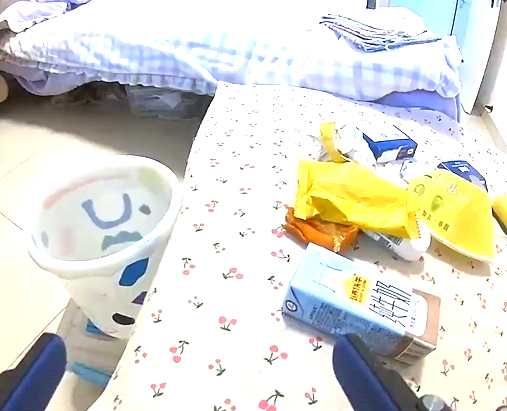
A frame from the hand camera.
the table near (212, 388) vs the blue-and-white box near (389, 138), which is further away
I'd go with the blue-and-white box.
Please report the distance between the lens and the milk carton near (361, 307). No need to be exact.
Its depth is about 202 mm.
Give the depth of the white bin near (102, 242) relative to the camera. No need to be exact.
It's about 449 mm away.
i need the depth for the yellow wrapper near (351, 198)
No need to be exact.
The yellow wrapper near (351, 198) sits about 283 mm away.
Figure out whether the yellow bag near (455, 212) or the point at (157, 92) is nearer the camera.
Pretty sure it's the yellow bag near (455, 212).
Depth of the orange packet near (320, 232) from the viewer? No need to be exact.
Depth: 284 mm.
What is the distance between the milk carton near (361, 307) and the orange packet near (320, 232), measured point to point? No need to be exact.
My estimate is 94 mm.
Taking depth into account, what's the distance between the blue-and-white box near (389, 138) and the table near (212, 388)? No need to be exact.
I get 389 mm.
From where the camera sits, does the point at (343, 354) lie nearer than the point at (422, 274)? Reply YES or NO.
YES
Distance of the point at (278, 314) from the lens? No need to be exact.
I'd say 230 mm.
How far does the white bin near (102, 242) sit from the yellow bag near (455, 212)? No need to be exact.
They're about 475 mm apart.
